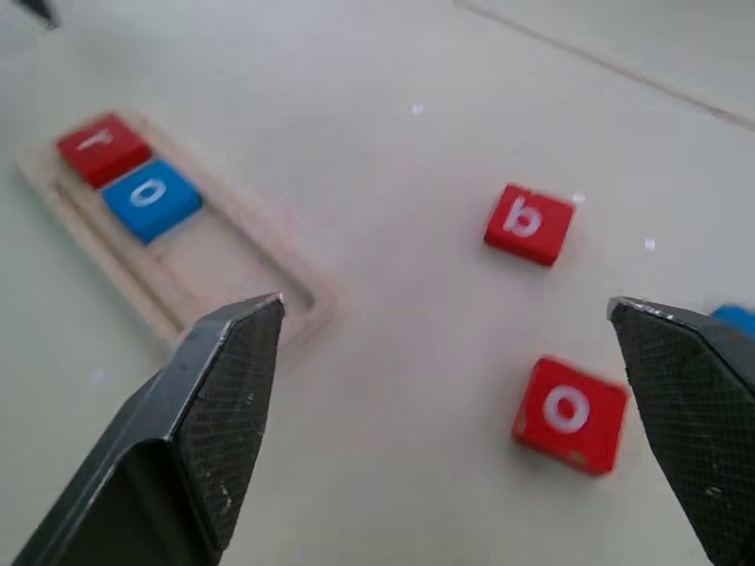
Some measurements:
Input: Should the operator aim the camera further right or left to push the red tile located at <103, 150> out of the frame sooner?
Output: right
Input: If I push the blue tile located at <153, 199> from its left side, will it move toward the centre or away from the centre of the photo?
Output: toward the centre
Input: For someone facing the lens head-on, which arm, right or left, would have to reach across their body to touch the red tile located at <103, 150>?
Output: left
